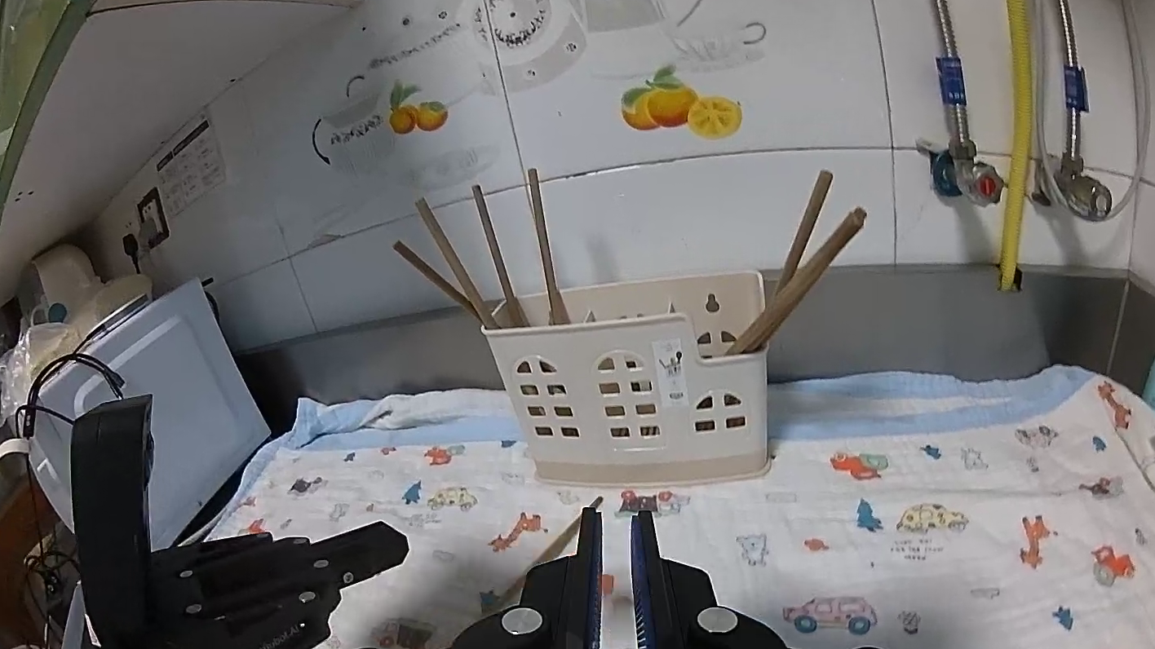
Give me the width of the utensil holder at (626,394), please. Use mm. 186 millimeters
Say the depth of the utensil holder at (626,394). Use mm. 345 millimeters
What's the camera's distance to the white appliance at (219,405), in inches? 19.4 inches
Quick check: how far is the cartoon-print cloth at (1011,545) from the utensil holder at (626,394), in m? 0.296 meters
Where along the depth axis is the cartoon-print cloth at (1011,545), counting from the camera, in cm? 24.8 centimeters
